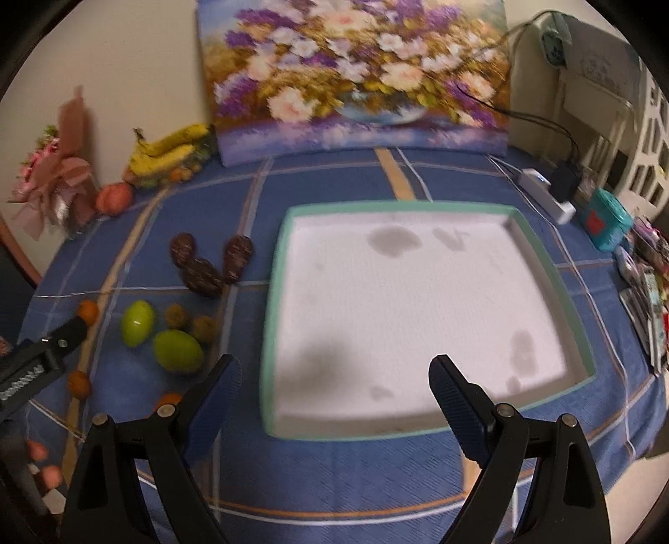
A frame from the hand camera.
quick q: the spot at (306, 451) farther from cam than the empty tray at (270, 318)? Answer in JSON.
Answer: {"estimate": false}
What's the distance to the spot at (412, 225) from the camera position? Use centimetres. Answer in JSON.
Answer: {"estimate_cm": 28.7}
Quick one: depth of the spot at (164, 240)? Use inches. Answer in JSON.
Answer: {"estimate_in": 12.4}
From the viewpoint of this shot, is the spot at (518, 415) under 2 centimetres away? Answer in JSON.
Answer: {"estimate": false}
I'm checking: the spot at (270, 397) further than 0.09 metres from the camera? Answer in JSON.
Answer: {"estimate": true}
